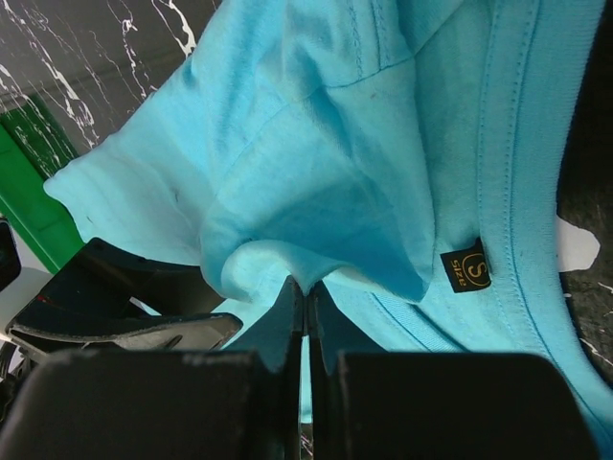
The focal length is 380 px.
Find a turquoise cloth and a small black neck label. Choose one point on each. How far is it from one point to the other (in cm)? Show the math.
Turquoise cloth: at (339, 141), depth ≈ 14.1 cm
Small black neck label: at (466, 268), depth ≈ 13.4 cm
Offset across the image ≈ 6.5 cm
Depth offset = 14.1 - 13.4 = 0.7 cm
Distance = sqrt(offset across the image^2 + depth offset^2) = sqrt(6.5^2 + 0.7^2) = 6.5 cm
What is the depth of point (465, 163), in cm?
12.3
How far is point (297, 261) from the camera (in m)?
0.152
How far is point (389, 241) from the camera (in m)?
0.161
